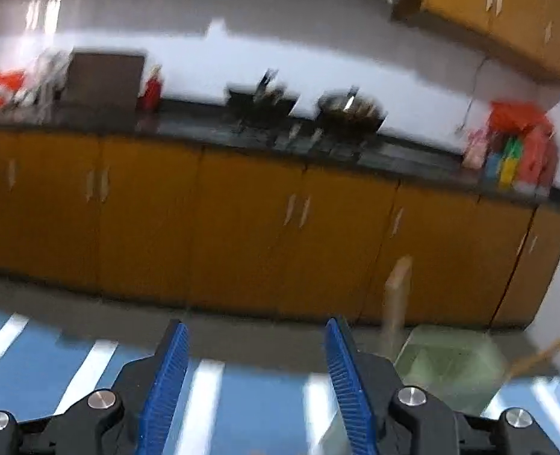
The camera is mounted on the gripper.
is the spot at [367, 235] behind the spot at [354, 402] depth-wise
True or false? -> true
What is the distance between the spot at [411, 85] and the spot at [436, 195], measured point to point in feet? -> 2.4 feet
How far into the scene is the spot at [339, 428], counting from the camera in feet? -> 1.0 feet
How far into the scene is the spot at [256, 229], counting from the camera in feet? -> 4.6 feet
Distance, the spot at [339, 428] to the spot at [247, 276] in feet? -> 3.9 feet
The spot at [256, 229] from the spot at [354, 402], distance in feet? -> 4.4 feet
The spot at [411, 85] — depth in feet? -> 6.0 feet
